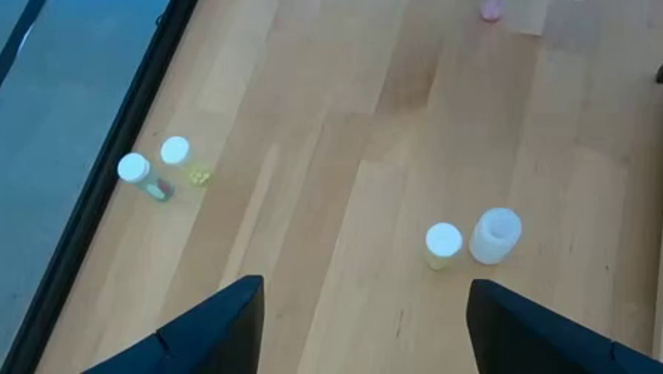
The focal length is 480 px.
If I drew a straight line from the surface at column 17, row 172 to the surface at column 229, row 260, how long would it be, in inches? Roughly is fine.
60
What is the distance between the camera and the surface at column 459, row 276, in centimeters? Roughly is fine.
42
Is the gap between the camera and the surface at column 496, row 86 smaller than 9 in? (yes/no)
No.
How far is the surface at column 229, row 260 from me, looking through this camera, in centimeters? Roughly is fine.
45
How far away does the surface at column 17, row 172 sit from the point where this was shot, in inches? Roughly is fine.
63
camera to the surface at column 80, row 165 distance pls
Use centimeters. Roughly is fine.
158
